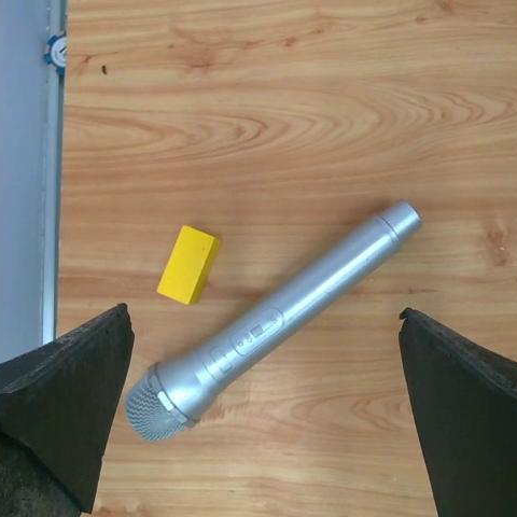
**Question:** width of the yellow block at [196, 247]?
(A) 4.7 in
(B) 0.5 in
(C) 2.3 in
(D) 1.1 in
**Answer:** D

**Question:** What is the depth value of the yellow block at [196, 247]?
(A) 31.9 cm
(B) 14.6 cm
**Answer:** A

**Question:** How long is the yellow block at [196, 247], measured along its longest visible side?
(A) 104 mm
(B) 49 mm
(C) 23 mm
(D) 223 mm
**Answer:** B

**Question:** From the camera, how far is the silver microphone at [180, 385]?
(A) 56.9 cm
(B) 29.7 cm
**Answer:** B

